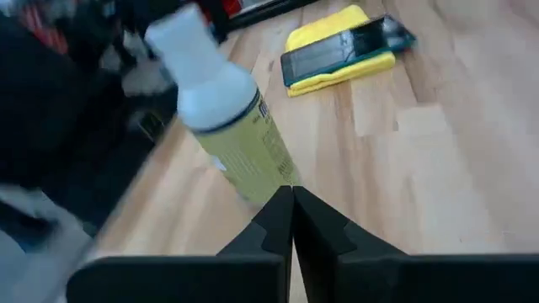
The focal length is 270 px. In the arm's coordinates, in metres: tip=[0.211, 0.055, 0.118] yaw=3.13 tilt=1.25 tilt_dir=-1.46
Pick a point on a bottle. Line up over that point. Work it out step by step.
Bottle: pixel (229, 127)
Where the gripper would land: below the picture
Error right in the picture ≈ -0.045 m
Error up in the picture ≈ 0.088 m
Picture right, in the arm's axes = (cos(yaw), sin(yaw)) = (cos(3.13), sin(3.13)) = (-1.000, 0.012)
Picture up, in the arm's axes = (-sin(yaw), cos(yaw)) = (-0.012, -1.000)
Move = error right × picture right + error up × picture up = -0.045 × (-1.000, 0.012) + 0.088 × (-0.012, -1.000) = (0.044, -0.089) m
New position = tip + move = (0.211, 0.055) + (0.044, -0.089) = (0.255, -0.034) m
Distance to move = √(0.044² + (-0.089)²) = 0.099 m
Lined up before the move (within 0.02 m)? 0.099 ≥ 0.02, so no
